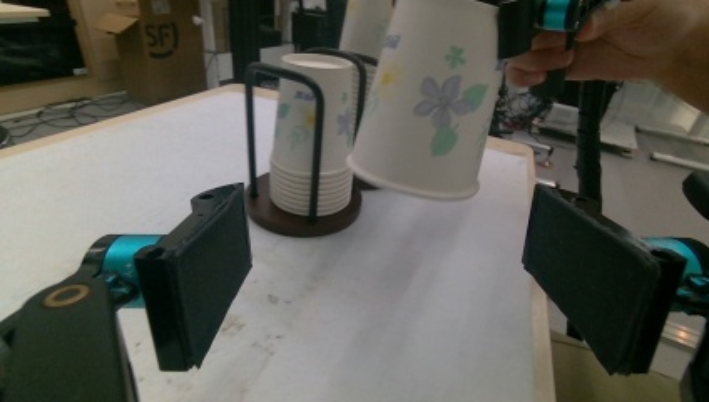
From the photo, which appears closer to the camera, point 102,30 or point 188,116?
point 188,116

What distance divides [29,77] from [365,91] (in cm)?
282.5

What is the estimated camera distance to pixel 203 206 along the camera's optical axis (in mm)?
88

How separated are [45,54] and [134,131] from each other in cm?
256.1

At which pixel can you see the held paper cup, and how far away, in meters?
[427,92], 0.155 meters

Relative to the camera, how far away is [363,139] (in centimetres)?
17.6

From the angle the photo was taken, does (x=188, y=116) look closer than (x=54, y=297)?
No

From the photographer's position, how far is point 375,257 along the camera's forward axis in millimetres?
288

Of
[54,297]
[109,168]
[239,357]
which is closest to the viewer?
[54,297]

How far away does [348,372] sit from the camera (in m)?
0.200

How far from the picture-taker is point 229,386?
0.613ft

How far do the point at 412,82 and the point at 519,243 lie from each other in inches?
8.86

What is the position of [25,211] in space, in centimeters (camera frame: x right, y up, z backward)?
(-27.0, -0.9, -29.6)

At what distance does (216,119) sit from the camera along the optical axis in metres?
0.521

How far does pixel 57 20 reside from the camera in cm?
224.5

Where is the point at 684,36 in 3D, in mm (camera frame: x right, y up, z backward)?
(193, 97, -212)

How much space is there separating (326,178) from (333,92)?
2.61 inches

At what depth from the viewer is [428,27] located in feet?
0.485
